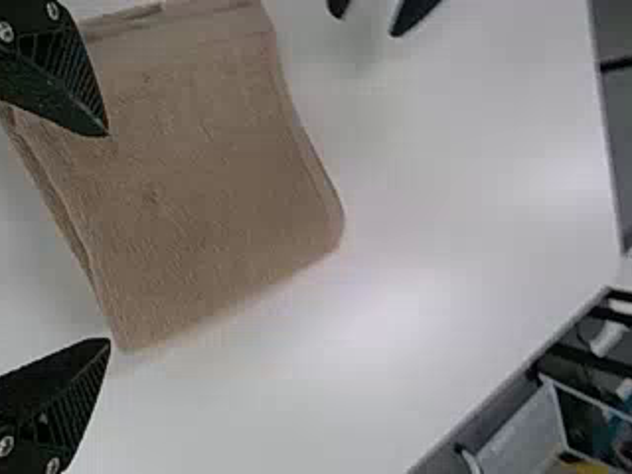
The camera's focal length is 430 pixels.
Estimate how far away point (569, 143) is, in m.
0.516
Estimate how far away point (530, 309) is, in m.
0.511
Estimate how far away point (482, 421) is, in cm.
181.3
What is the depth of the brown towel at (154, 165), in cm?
28.8
